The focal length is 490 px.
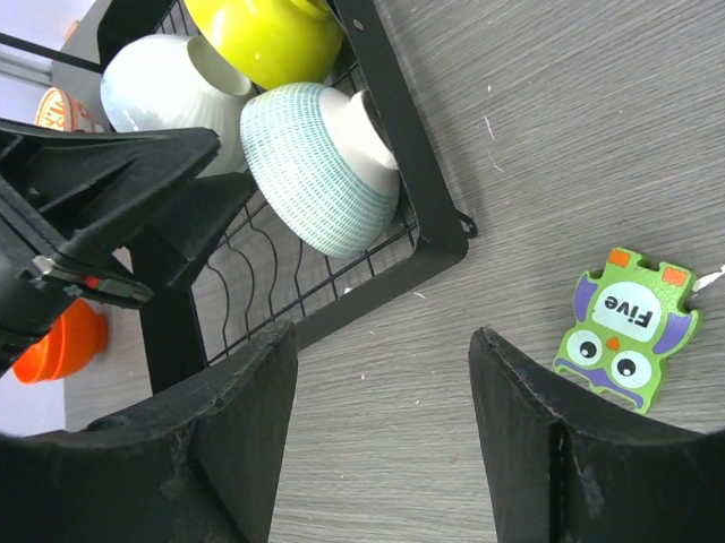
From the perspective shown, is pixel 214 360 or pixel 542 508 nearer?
pixel 542 508

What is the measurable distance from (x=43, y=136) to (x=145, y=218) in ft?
0.187

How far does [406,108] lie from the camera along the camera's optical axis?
0.308 metres

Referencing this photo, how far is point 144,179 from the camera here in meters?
0.226

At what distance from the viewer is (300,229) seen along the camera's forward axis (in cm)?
26.4

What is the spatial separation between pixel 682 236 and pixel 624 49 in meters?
0.102

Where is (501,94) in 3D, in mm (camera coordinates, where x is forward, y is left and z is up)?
(290, -84, 106)

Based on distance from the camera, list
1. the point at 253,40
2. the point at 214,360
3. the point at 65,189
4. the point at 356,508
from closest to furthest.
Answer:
the point at 65,189 < the point at 253,40 < the point at 356,508 < the point at 214,360

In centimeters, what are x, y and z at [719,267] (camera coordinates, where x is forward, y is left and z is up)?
(21.3, -16.4, 0.2)

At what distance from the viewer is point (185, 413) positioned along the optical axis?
0.081 metres

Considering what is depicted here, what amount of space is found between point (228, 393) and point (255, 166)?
18.5 cm

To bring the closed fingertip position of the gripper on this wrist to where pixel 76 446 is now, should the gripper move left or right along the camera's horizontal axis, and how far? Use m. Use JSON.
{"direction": "left", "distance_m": 0.033}

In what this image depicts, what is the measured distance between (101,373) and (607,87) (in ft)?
2.146

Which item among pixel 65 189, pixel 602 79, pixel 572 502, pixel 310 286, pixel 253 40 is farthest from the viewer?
pixel 310 286

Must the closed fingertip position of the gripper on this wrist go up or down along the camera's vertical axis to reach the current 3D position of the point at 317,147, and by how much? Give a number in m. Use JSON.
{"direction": "up", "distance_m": 0.083}

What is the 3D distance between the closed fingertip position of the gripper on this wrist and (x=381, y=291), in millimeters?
156

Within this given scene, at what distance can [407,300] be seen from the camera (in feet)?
1.084

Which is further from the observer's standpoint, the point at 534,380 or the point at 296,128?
the point at 296,128

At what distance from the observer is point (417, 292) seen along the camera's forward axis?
32.5 cm

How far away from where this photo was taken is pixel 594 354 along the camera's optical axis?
0.757ft

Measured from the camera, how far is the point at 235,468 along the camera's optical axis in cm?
9.2

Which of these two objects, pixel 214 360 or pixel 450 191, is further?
pixel 214 360

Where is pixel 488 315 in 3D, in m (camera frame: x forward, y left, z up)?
(0.290, -0.076, -0.026)

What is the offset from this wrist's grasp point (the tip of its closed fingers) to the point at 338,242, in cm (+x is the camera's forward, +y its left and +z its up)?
(12.4, 1.9, 3.6)

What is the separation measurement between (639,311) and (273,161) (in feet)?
0.629

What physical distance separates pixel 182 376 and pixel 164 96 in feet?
0.802

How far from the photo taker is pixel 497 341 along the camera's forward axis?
124mm
